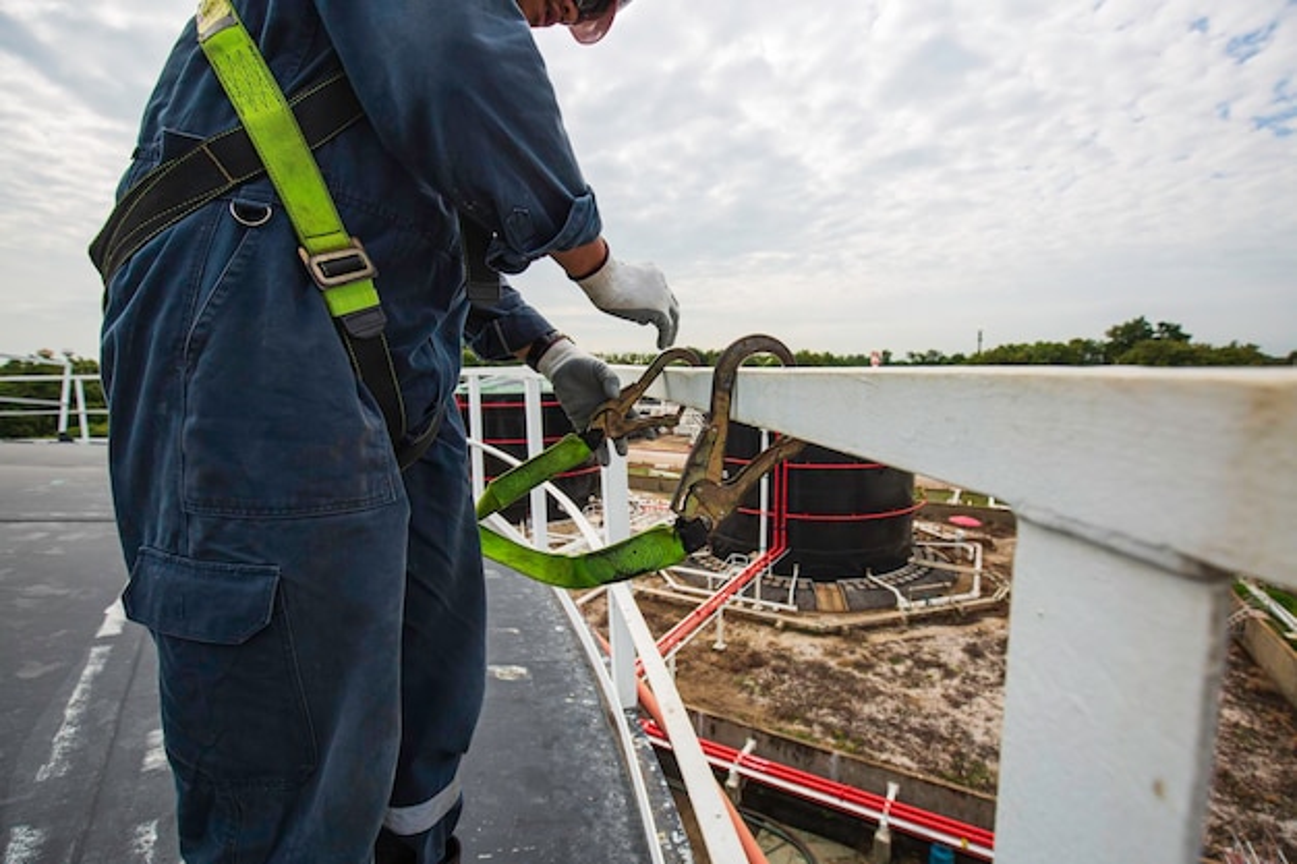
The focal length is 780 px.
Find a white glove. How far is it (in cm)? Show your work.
Position in the image: (581, 386)
Endpoints: (556, 342), (622, 454)
Size in the image = sqrt((622 - 556)^2 + (454 - 342)^2) = 130 px
Actual size: about 19.4 cm
Depth = focal length * actual size / size in the image = 780 * 19.4 / 130 = 116.4 cm
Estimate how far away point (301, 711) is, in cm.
72.4
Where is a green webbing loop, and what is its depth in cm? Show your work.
Position in the image: (570, 566)
Endpoints: (483, 490), (670, 566)
Size in the image = sqrt((670 - 483)^2 + (566 - 490)^2) = 202 px
Actual size: about 25.9 cm
Depth = focal length * actual size / size in the image = 780 * 25.9 / 202 = 100.0 cm
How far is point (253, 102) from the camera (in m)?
0.724
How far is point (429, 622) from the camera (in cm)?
96.9
